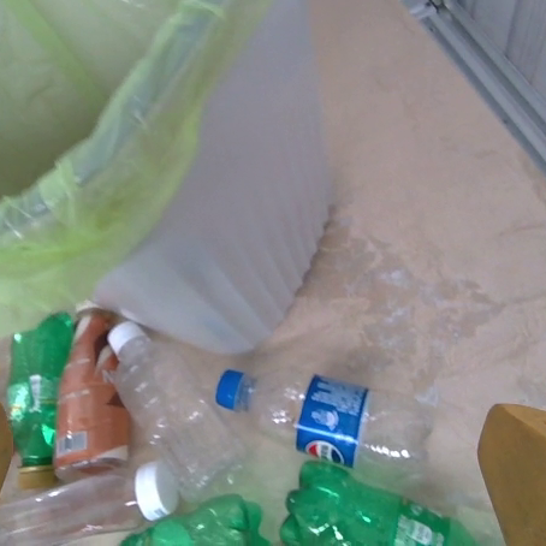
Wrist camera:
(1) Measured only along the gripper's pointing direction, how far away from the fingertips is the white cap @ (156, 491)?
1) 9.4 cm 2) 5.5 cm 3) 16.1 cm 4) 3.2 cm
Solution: 3) 16.1 cm
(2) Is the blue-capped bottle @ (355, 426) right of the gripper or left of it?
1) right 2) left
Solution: 1) right
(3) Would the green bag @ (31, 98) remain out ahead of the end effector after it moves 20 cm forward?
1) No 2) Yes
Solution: 2) Yes
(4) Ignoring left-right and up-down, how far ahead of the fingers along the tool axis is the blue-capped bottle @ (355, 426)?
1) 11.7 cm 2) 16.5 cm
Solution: 2) 16.5 cm
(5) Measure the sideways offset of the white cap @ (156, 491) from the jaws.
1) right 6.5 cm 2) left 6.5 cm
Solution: 2) left 6.5 cm
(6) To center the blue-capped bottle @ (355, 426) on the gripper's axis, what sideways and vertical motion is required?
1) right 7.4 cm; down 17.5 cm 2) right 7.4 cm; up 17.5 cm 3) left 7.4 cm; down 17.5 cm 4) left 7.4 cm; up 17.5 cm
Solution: 1) right 7.4 cm; down 17.5 cm
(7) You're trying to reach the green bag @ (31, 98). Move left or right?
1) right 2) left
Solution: 2) left
